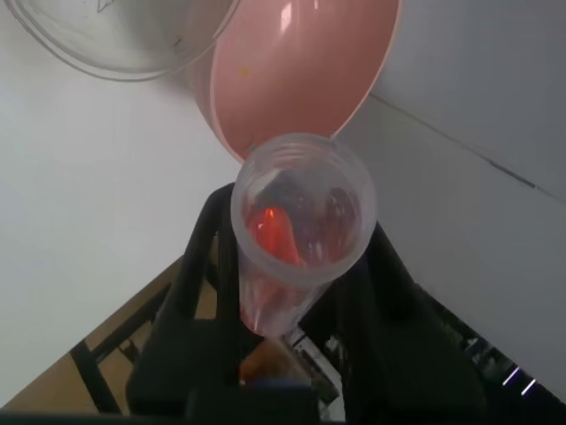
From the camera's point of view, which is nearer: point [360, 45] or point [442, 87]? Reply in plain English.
Pretty sure it's point [360, 45].
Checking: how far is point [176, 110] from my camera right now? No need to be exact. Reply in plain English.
It's 27 cm away.
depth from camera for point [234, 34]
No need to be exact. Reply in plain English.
About 25 cm from the camera.
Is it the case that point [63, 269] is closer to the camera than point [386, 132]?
yes
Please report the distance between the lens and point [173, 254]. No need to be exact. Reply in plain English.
Somewhere near 37 cm.
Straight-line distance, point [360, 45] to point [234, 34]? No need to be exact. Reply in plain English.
9 cm or so.
